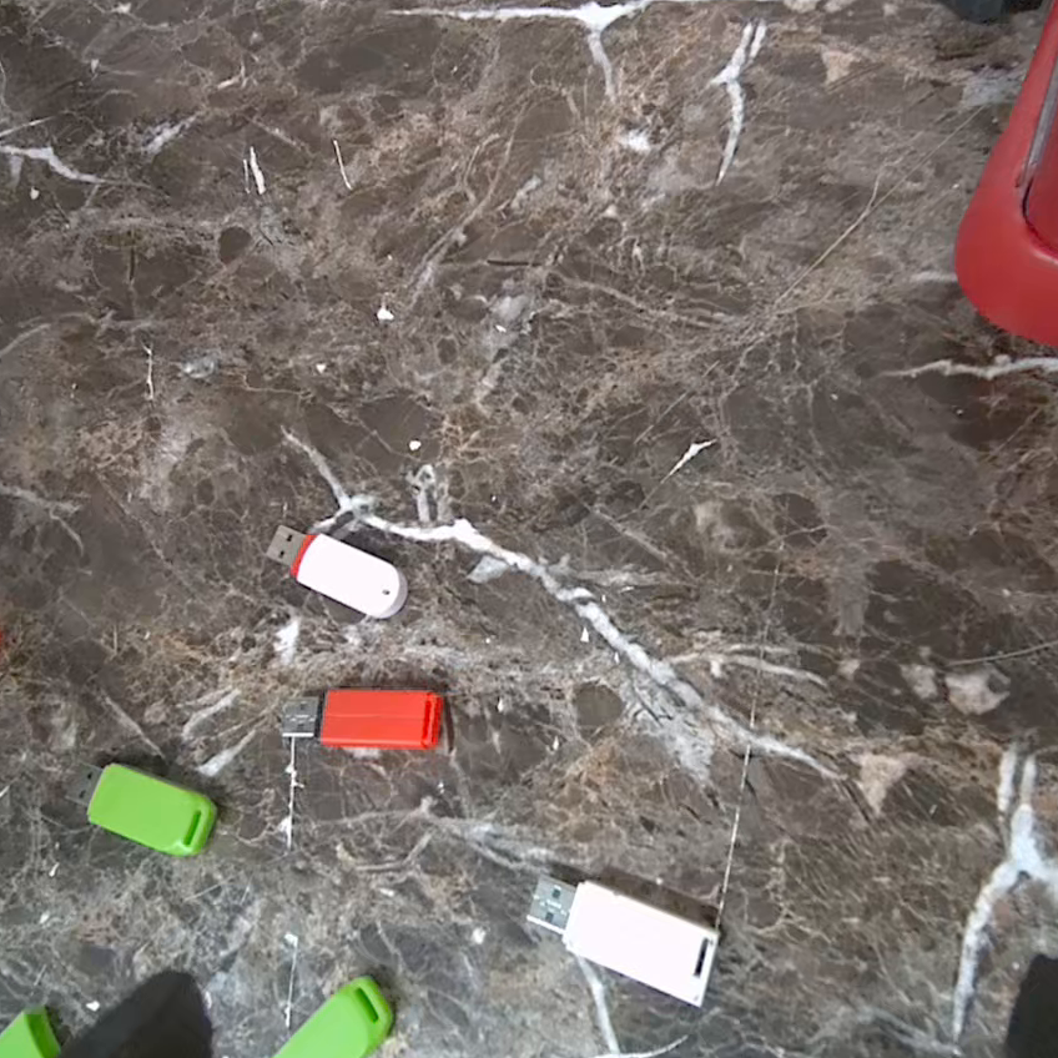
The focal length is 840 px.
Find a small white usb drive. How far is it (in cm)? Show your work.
Location: (633, 937)
Edge pixels: (533, 896), (710, 970)
Size in pixels = √((710 − 533)² + (970 − 896)²) = 192 px
True size ≈ 5.3 cm
Depth = focal length × true size ÷ size in pixels = 840 × 5.3 ÷ 192 = 23.2 cm
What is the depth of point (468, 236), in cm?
33.1
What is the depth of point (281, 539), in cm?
29.8
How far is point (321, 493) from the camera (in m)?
0.31
